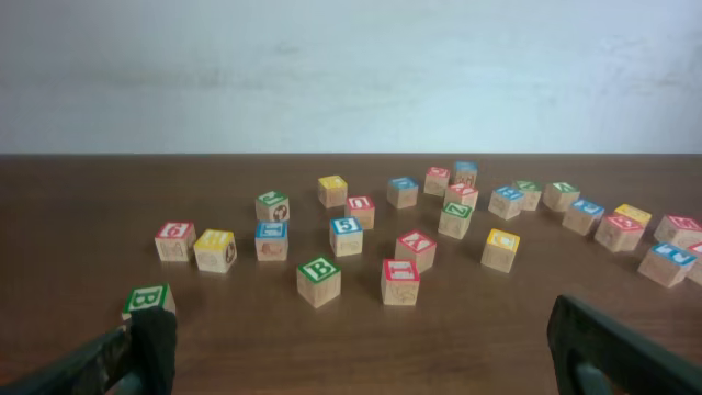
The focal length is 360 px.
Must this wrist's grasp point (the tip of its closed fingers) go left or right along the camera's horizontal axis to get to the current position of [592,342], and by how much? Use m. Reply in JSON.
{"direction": "right", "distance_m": 0.051}

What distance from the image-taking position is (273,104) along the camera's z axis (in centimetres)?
57.7

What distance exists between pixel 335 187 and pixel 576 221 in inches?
12.06

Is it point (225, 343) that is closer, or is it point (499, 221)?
point (225, 343)

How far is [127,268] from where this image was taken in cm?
36.0

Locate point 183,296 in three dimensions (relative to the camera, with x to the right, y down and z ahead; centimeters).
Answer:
(-15.6, 9.2, 33.0)

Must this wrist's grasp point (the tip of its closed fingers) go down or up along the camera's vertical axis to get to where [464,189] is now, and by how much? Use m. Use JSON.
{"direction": "up", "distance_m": 0.046}

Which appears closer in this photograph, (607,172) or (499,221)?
(499,221)

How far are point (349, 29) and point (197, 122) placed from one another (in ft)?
0.931

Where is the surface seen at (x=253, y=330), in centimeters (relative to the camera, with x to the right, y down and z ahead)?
(-8.2, 11.2, 30.0)

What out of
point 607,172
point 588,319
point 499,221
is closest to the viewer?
point 588,319

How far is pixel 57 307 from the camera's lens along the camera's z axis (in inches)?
12.38

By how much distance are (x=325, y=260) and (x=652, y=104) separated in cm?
68.2

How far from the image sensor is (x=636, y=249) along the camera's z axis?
419 millimetres

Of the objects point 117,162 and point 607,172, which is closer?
point 117,162

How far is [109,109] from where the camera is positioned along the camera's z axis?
557 mm

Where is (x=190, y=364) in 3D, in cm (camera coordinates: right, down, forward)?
(-12.3, 12.7, 27.1)

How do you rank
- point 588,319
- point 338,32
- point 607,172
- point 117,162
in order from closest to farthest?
point 588,319
point 338,32
point 117,162
point 607,172

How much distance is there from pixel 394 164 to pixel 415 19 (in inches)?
8.77

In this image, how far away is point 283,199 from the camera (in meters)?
0.431

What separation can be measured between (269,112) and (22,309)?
0.394 m

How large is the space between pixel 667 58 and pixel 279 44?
0.645 m

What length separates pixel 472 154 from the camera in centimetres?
65.2

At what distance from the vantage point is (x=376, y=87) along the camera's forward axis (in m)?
0.577

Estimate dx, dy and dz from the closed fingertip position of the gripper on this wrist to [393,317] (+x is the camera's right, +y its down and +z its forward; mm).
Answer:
(38, 73, 223)

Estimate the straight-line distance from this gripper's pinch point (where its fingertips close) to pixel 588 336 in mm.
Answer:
55

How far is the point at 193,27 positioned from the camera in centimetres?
50.9
